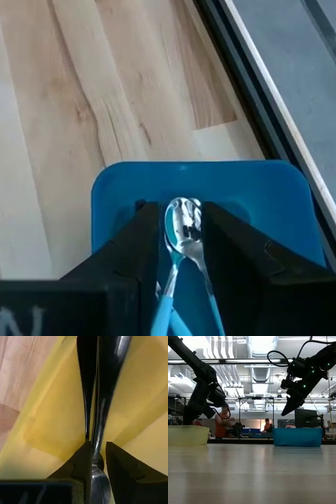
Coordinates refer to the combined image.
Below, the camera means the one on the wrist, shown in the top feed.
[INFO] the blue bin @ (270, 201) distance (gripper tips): 4.0 inches
